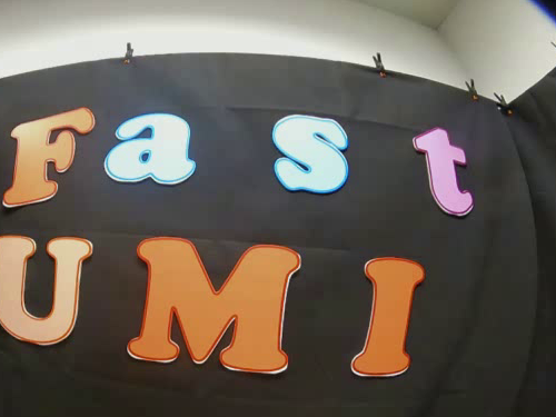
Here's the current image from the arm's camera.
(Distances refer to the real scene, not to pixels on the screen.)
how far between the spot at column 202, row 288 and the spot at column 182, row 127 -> 46.7cm
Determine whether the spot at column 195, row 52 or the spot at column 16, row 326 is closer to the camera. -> the spot at column 16, row 326
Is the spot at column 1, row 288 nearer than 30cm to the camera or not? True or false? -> false
